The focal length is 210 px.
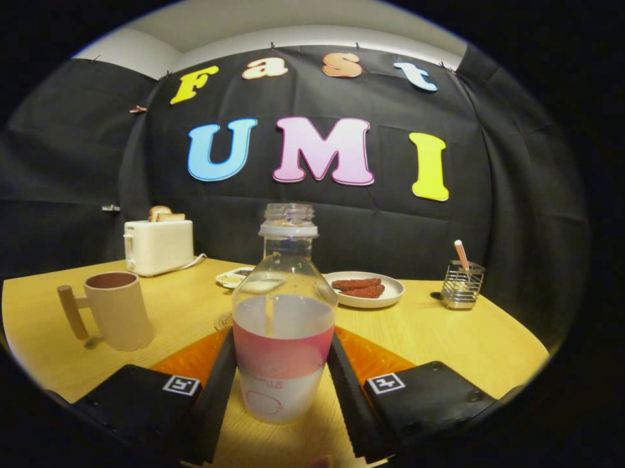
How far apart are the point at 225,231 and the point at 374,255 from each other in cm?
53.5

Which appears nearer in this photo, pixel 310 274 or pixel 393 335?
pixel 310 274

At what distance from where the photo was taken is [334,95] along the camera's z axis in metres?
0.68

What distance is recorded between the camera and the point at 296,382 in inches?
3.71

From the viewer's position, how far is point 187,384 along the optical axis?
54 millimetres

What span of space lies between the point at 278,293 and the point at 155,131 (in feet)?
4.13

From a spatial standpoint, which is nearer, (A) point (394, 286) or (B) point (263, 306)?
(B) point (263, 306)

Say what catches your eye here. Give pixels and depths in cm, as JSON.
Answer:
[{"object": "uncapped bottle", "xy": [284, 324], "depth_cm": 9.2}, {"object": "cup", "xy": [116, 319], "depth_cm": 13.4}, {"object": "table", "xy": [448, 338], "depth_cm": 24.1}]

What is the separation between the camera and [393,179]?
671mm

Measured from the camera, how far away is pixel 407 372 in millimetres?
69

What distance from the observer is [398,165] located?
2.188 ft

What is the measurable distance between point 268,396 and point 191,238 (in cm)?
61.4

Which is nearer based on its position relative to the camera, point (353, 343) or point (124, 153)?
point (353, 343)

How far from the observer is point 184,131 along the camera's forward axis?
760 millimetres

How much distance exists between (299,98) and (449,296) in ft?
2.97

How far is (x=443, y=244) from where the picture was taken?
655 millimetres

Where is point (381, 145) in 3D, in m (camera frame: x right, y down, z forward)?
(0.251, -0.357, 0.671)

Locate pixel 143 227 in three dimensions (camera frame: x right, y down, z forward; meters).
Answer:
(-0.412, -0.025, 0.405)
